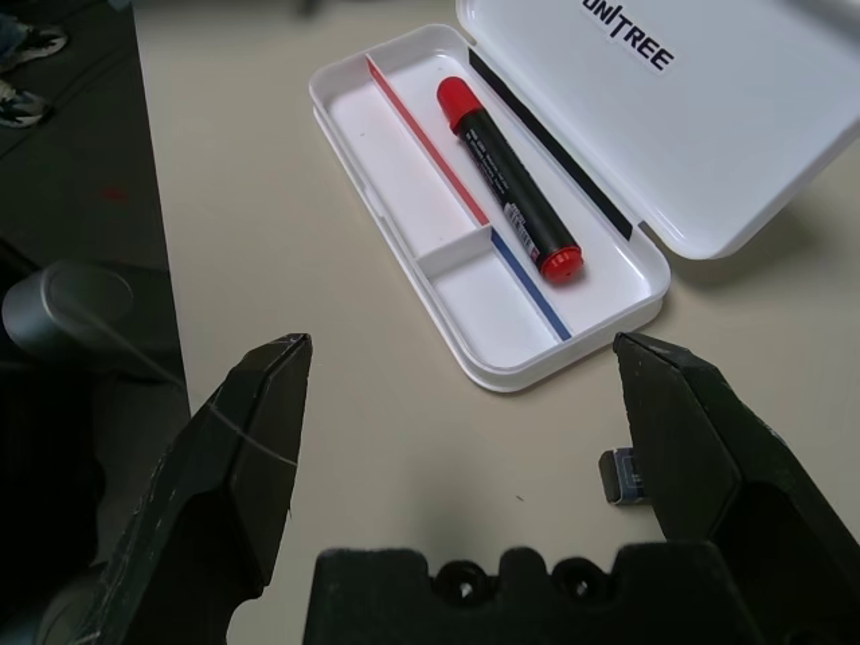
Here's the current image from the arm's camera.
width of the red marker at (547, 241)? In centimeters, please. 1.6 centimeters.
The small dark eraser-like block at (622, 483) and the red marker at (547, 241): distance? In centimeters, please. 9.3 centimeters.
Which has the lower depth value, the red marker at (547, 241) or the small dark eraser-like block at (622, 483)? The small dark eraser-like block.
